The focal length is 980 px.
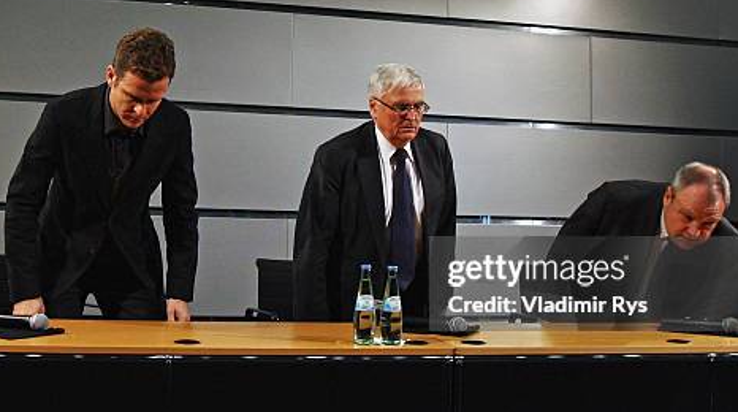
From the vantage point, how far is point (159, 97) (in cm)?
278

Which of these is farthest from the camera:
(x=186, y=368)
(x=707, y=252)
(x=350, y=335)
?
(x=707, y=252)

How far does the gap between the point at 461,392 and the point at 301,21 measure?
2554 millimetres

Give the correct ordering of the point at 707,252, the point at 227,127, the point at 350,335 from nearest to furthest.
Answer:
the point at 350,335 < the point at 707,252 < the point at 227,127

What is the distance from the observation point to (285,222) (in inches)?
177

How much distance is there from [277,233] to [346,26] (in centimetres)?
102

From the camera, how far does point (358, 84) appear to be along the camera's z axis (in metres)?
4.56

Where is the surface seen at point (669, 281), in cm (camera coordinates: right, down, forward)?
(96, 24, 317)

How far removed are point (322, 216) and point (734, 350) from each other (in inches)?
53.9

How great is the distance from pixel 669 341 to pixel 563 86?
2.35 meters

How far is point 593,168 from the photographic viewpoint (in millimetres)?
4847

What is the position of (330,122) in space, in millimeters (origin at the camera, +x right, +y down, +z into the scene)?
(-180, -385, 4528)

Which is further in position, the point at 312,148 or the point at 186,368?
the point at 312,148

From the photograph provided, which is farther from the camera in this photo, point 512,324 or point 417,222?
point 417,222

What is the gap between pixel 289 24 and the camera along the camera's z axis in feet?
14.7

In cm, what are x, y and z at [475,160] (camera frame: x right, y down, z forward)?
(51, -22, 469)

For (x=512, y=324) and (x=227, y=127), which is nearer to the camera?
(x=512, y=324)

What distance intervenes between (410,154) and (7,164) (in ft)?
6.24

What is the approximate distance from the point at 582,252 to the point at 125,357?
1.40 metres

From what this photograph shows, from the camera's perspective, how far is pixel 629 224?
332 centimetres

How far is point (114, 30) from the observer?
4.28 m

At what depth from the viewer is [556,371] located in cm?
243

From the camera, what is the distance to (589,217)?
3404 mm
